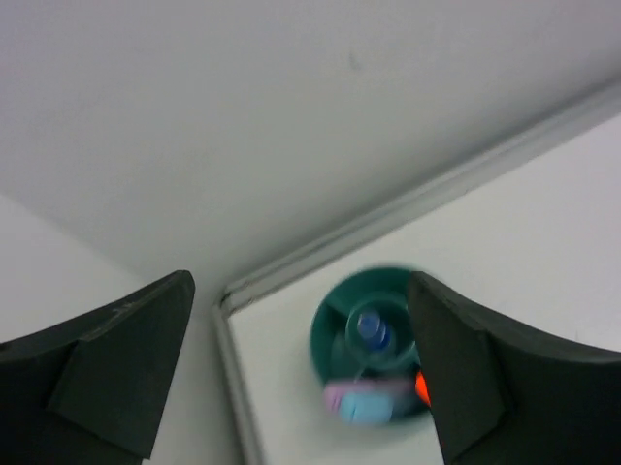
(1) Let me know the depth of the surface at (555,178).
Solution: 46.3 cm
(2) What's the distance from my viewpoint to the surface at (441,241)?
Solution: 47.1 cm
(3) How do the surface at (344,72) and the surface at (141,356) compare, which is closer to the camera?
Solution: the surface at (141,356)
